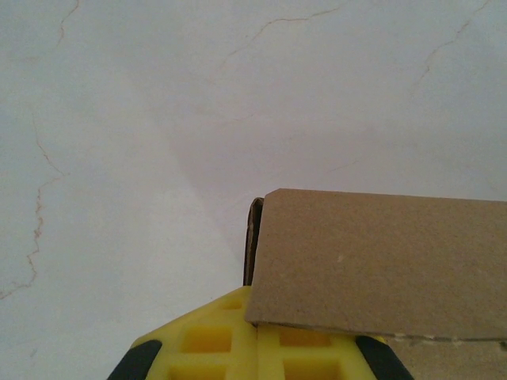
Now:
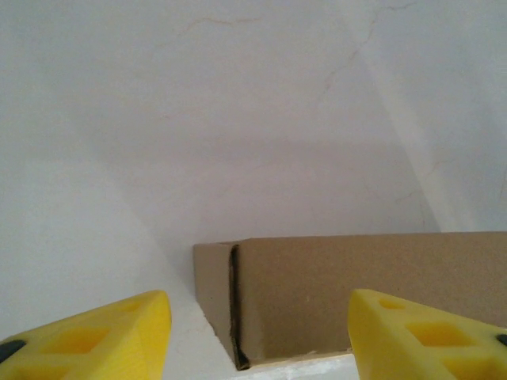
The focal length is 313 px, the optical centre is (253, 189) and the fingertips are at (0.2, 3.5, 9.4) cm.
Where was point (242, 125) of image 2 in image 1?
[319, 121]
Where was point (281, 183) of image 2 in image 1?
[368, 183]
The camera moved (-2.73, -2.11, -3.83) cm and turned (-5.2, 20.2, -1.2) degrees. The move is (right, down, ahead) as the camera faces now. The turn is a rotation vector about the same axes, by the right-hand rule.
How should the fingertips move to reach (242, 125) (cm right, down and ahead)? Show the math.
Match in image 1: (319, 121)
Lens distortion: small
Without the rotation = (319, 121) rotated by (5.2, -20.2, 1.2) degrees = (209, 92)
Shift in x = 209 - 242 = -33 px
Pixels from centre = 209 - 253 = -44 px
Depth = (focal length × move right - pixels from centre × move ahead) / shift = (313 × (-2.73) - (-44) × (-3.83)) / (-33) = (-854.49 - 168.52) / (-33) = -1023.01 / (-33) = 31.0 cm
Right of the camera = (x - centre x) × depth / focal length = (242 - 253) × 31.0 / 313 = -1.1 cm
Down from the camera = (y - centre y) × depth / focal length = (125 - 189) × 31.0 / 313 = -6.3 cm
From the fingertips = (right, down, depth) - fingertips = (-1.1, -6.3, 31.0) - (0.2, 3.5, 9.4) = (-1.3, -9.8, 21.6) cm
Between the fingers? no
